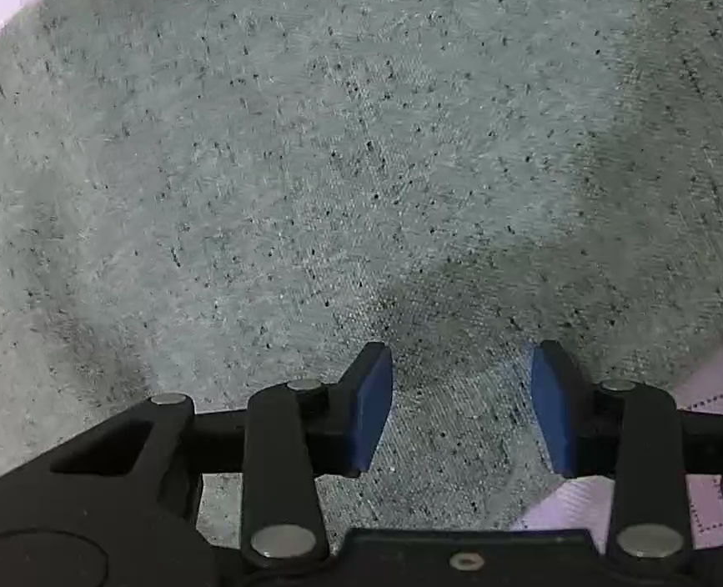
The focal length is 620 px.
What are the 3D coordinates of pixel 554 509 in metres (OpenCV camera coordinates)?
(0.043, 0.052, 0.136)

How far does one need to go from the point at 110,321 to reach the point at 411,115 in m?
0.111

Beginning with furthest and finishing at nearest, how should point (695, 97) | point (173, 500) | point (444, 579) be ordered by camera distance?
1. point (695, 97)
2. point (173, 500)
3. point (444, 579)

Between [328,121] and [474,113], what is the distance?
3.7cm

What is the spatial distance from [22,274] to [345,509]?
0.458 feet

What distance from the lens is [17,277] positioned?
7.98 inches

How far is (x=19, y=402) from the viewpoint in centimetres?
20.7

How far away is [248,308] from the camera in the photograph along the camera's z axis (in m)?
0.162

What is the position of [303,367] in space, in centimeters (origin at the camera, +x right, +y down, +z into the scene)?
(-1.5, 1.8, 15.6)

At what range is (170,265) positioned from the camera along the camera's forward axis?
17.2 centimetres

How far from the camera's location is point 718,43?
0.113 m

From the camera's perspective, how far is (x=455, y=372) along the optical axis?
142mm

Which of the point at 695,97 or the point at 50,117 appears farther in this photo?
the point at 50,117

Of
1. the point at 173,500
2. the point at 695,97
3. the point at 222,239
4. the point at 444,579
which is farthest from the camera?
the point at 222,239

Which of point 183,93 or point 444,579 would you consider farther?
point 183,93

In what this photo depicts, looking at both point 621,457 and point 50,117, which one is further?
point 50,117

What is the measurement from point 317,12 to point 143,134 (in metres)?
0.064

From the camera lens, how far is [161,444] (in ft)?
0.279

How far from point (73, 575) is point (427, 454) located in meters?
0.101

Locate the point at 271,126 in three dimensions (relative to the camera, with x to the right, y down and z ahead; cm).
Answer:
(-2.4, -4.2, 15.7)

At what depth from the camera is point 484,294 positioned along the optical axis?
0.137 m

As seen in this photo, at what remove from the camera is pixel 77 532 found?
63mm

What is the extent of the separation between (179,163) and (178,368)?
57 mm
